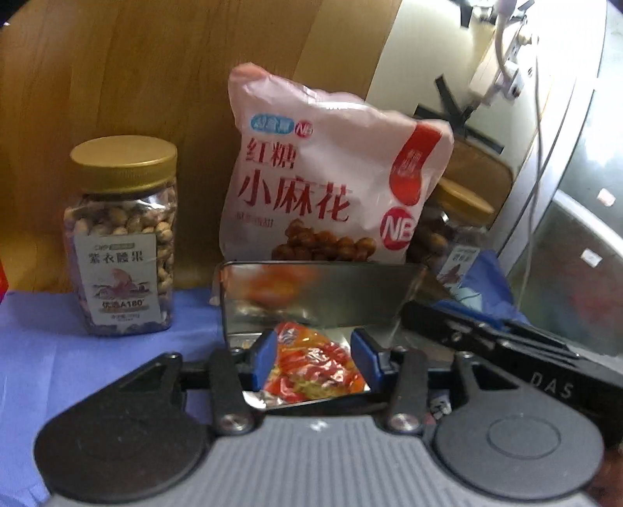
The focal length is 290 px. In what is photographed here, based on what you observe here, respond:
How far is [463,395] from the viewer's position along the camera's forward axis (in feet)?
0.233

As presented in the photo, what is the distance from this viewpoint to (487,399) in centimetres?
6.2

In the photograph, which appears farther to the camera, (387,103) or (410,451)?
(387,103)

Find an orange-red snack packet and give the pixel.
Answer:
[312, 371]

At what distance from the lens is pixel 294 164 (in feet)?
0.733

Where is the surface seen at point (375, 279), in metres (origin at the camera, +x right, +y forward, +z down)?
(0.052, 0.269, 0.011)

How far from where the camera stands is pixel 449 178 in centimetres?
36.5

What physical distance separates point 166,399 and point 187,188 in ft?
0.760

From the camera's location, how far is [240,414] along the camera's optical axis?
0.205 feet

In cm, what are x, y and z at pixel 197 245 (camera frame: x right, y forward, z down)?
(-12.8, 28.6, -2.3)

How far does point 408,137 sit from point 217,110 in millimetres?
183

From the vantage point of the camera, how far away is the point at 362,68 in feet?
0.818

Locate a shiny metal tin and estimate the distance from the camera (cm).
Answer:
[351, 289], 26.3 cm

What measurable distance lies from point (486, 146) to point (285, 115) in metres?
0.350

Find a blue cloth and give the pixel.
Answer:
[58, 351]

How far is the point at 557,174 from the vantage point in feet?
1.306

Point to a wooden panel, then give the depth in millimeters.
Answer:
(136, 78), 171 millimeters

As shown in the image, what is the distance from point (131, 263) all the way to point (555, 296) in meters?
0.646

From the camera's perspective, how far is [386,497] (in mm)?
39

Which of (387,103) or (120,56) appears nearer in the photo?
(120,56)

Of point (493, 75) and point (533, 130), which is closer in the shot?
point (493, 75)
